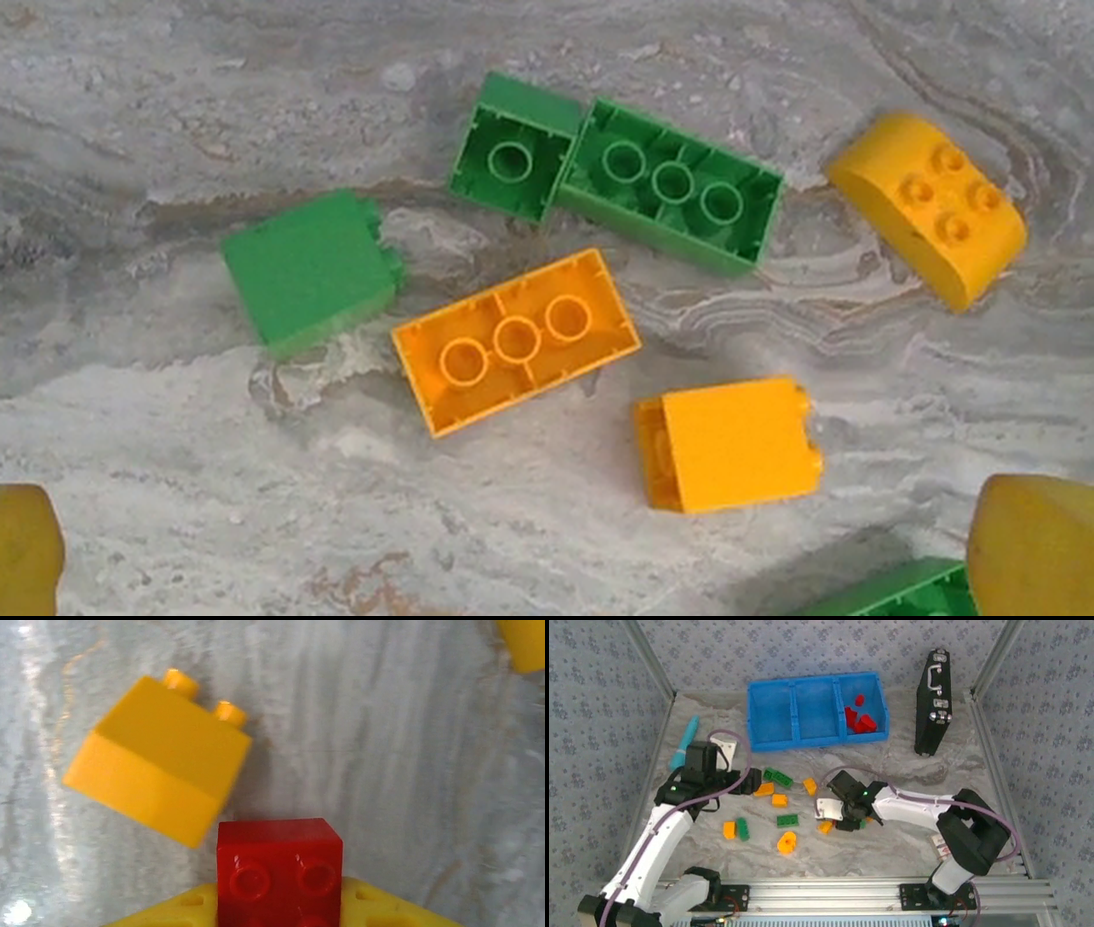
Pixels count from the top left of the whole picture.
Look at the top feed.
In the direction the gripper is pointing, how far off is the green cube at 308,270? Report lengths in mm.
141
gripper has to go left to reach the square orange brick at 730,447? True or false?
False
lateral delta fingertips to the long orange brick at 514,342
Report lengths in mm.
right 2
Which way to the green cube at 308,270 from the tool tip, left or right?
left
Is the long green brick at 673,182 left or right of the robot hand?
right
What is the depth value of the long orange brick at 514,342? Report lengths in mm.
260
